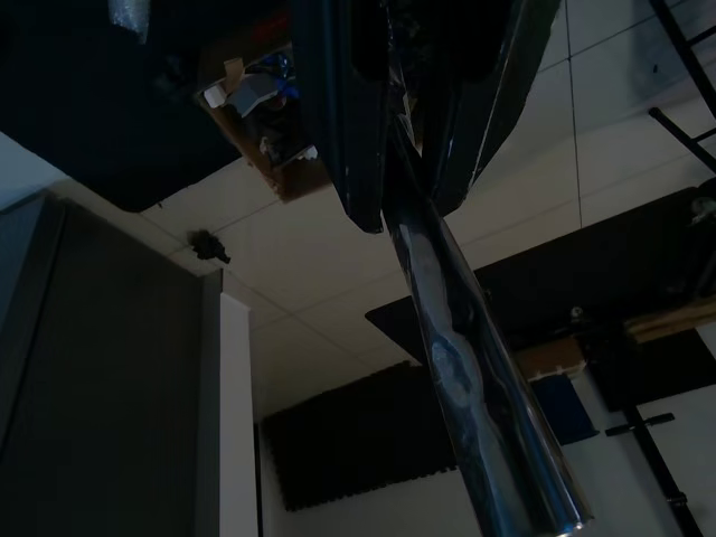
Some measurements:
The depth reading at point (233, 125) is 686 mm.
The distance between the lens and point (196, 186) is 968 mm.
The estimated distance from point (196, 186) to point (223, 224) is 146 mm.
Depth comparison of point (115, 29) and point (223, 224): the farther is point (223, 224).
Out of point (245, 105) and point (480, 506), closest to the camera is point (480, 506).
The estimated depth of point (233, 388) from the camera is 1125 mm.
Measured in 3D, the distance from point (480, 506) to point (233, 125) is 708 mm.
